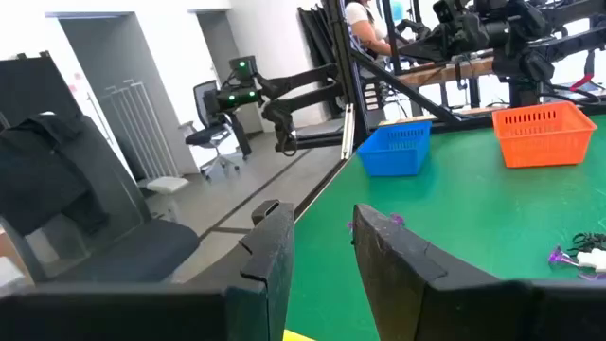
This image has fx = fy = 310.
<question>For the black plastic spider, what's the left/right correction for the gripper?
(A) right 10 in (B) left 10 in</question>
<answer>A</answer>
<question>In the wrist image, what vertical offset does the black plastic spider have from the end effector's pointing axis?
(A) up 4 in (B) down 4 in</question>
<answer>B</answer>
